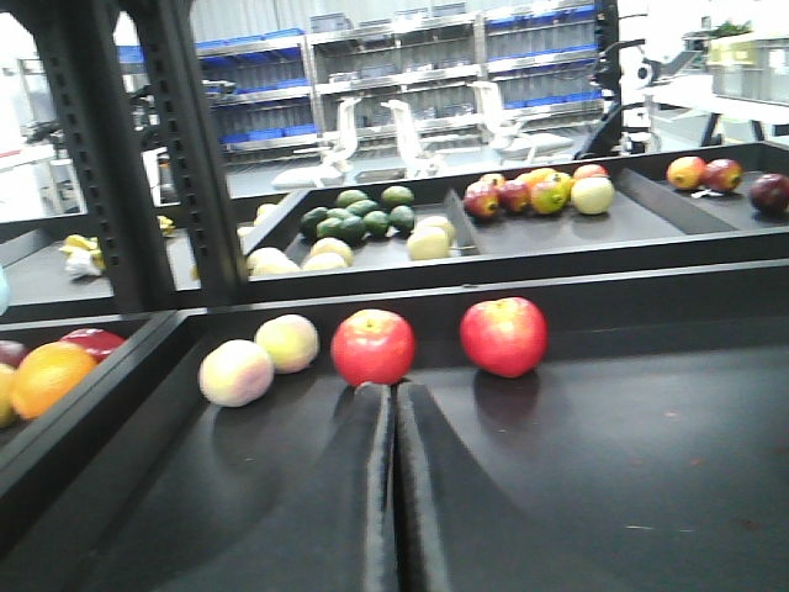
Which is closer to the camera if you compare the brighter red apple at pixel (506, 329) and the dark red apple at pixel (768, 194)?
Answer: brighter red apple
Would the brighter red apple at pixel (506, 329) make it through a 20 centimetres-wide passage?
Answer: yes
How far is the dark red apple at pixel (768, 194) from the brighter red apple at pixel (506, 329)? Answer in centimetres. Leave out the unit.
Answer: 74.8
